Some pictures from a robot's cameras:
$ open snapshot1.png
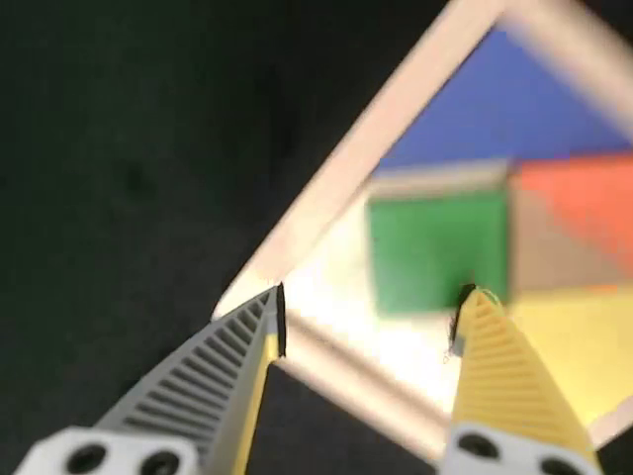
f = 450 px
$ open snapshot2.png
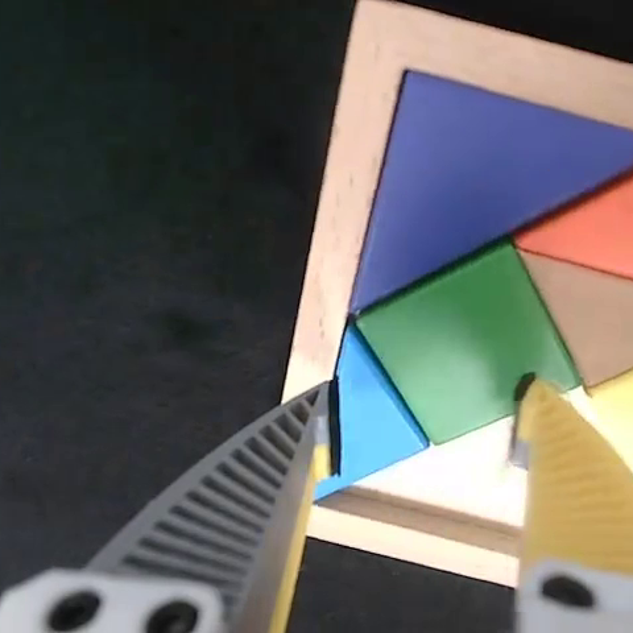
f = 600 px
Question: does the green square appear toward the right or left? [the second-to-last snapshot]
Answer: right

